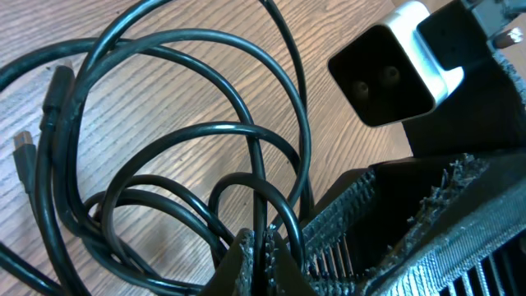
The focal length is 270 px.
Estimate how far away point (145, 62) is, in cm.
27.5
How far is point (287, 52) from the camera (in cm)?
39.5
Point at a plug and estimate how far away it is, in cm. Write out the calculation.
Position in the image: (395, 82)
Edge pixels: (370, 28), (426, 113)
Span in the image = √((426 - 370)² + (113 - 28)²) = 102 px
Physical span ≈ 4.1 cm
Distance = focal length · physical span / span in the image = 270 · 4.1 / 102 = 10.9 cm
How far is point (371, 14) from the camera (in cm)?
56.4
